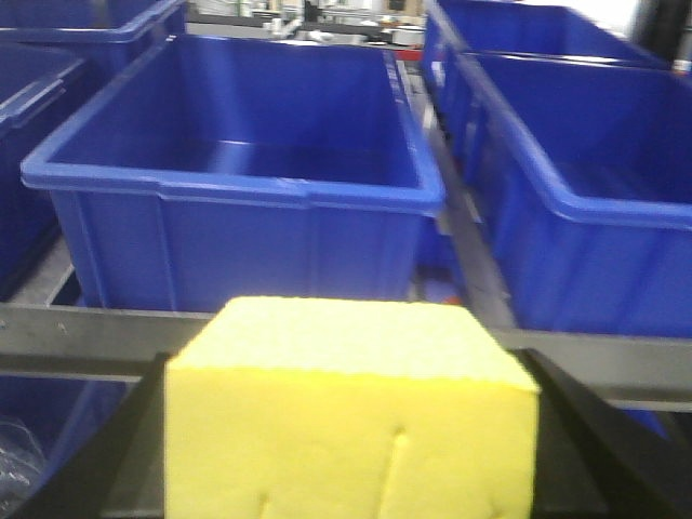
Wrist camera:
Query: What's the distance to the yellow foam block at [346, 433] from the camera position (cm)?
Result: 7.8 centimeters
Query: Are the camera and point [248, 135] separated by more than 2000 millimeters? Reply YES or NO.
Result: NO
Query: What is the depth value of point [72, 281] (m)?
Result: 0.584 meters
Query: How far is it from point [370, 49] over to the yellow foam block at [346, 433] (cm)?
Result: 73.9 centimeters
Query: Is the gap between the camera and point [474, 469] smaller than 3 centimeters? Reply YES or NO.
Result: NO
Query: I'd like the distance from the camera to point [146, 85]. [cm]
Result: 69.2 centimeters
